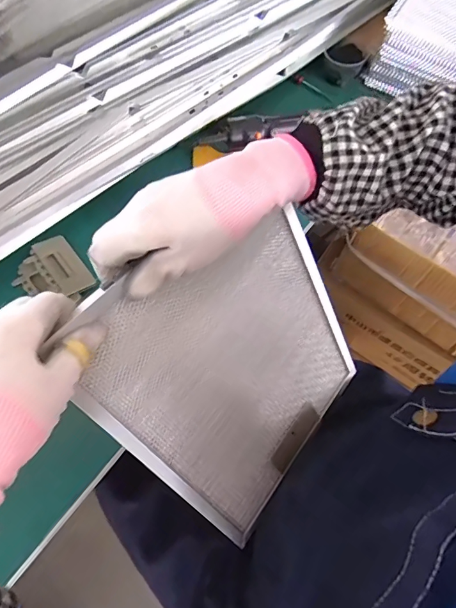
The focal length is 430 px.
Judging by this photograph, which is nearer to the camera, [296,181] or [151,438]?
[296,181]

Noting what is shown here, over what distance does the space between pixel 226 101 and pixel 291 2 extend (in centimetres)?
17.7

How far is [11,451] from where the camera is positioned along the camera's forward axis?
226 mm

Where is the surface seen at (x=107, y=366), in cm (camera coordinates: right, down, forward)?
(-9.2, 4.8, 33.1)

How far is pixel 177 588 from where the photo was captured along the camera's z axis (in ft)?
1.678

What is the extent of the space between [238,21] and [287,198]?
1.387ft

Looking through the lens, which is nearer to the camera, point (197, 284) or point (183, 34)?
point (197, 284)

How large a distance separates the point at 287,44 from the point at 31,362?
577mm

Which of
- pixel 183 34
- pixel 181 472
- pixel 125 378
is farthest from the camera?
pixel 183 34

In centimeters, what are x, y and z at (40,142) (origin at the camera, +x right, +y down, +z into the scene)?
(-22.9, -19.7, 51.2)

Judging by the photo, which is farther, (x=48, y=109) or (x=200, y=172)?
(x=48, y=109)

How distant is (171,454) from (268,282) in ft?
0.615

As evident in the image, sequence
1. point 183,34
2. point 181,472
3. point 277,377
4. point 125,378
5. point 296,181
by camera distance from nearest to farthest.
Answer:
point 296,181 < point 125,378 < point 181,472 < point 277,377 < point 183,34

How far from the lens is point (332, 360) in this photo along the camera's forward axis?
553 mm

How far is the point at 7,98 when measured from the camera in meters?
0.505

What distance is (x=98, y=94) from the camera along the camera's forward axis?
517mm

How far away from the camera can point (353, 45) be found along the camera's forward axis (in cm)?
64.9

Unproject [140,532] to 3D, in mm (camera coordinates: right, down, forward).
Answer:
(-106, 275, 530)

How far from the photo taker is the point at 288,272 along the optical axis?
17.67 inches

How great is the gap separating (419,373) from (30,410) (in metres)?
0.819

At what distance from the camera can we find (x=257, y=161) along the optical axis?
286mm

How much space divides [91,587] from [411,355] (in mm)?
958

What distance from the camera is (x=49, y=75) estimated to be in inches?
20.12
